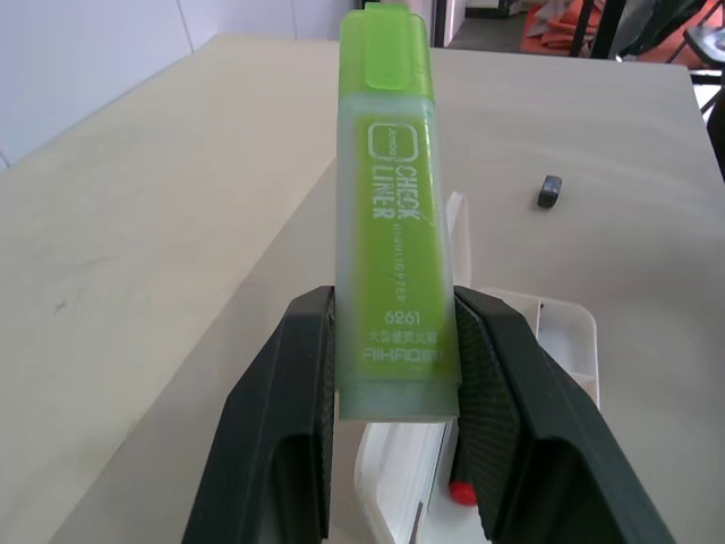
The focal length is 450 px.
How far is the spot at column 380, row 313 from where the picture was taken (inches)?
It's roughly 3.4 in from the lens.

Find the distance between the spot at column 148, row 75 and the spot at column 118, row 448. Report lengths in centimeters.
Approximately 60.1 cm.

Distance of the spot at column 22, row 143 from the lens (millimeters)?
Roughly 538 mm.

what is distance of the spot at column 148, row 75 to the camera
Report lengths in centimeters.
I'd say 68.2 cm.

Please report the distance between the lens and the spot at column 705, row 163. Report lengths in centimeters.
About 45.2 cm.

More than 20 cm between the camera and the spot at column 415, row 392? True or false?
false

